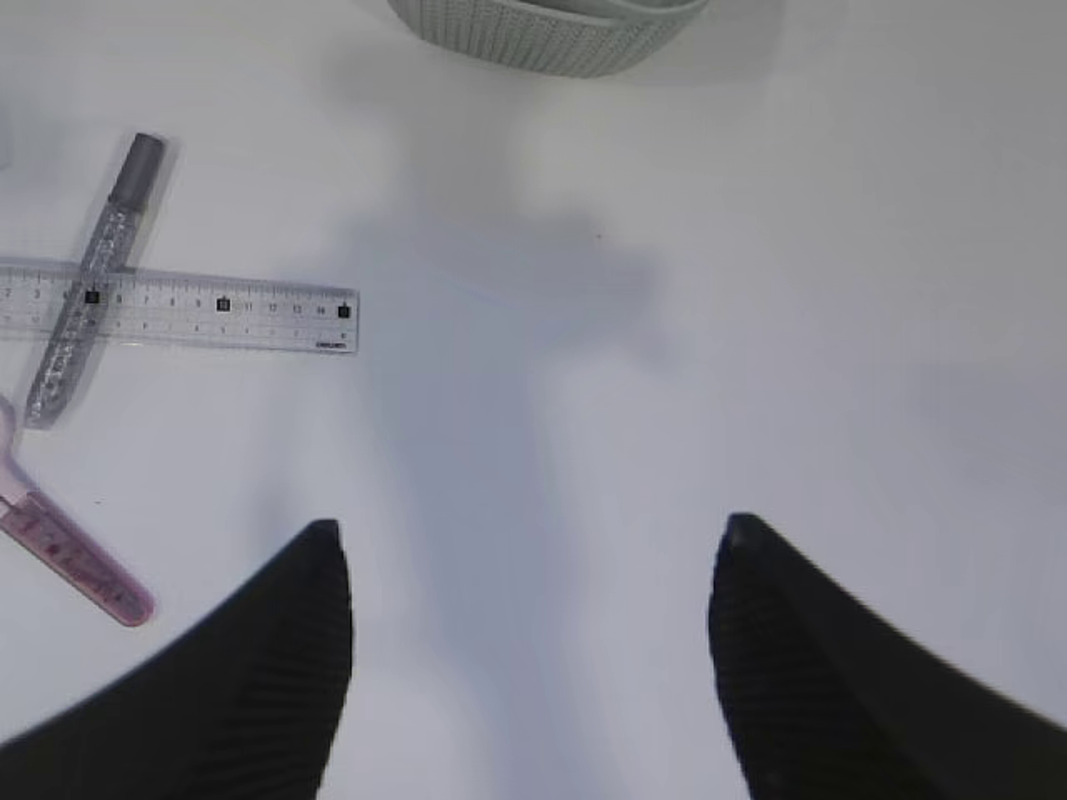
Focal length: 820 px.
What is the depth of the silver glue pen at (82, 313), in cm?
34.3
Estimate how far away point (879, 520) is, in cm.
40.6
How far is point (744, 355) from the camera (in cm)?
40.3
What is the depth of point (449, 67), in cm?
39.0
